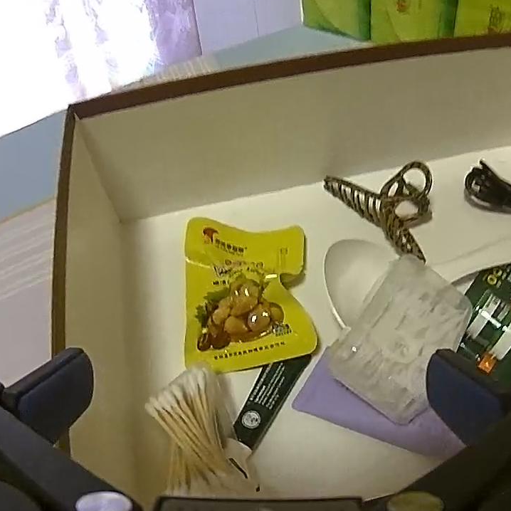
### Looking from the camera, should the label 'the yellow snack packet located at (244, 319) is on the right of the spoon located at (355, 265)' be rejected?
yes

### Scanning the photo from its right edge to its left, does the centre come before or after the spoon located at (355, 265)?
after

